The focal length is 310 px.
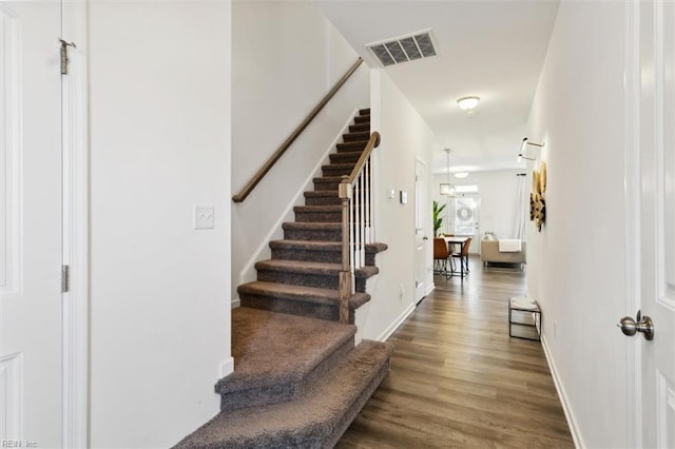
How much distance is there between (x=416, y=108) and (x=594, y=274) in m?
3.44

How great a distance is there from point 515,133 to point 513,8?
3890 millimetres

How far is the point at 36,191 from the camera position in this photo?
1056 mm

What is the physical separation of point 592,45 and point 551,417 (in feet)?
7.16

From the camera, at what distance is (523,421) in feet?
6.57

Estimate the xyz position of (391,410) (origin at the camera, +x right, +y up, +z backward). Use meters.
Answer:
(0.37, -1.25, -2.12)

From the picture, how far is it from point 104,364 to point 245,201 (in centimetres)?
206

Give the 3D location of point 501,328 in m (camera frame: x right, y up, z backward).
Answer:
(1.92, -1.21, -3.67)

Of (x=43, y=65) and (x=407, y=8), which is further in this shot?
(x=407, y=8)

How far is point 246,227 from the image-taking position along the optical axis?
316 centimetres

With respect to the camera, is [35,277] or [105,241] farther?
[105,241]

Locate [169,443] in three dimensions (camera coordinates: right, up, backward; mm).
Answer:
(-793, -1032, -1481)

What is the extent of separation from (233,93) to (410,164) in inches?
93.6

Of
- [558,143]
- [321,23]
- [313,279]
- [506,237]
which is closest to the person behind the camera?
[558,143]

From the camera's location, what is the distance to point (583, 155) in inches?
65.0

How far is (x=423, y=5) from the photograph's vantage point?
90.9 inches

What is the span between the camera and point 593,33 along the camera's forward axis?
1.49 m

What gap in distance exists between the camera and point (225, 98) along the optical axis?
5.84 feet

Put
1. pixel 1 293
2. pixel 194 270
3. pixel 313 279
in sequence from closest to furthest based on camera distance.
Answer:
1. pixel 1 293
2. pixel 194 270
3. pixel 313 279

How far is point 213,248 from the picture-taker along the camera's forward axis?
1.71 metres

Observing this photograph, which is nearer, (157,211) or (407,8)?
(157,211)

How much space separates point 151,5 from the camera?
4.59 ft

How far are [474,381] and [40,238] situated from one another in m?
2.81
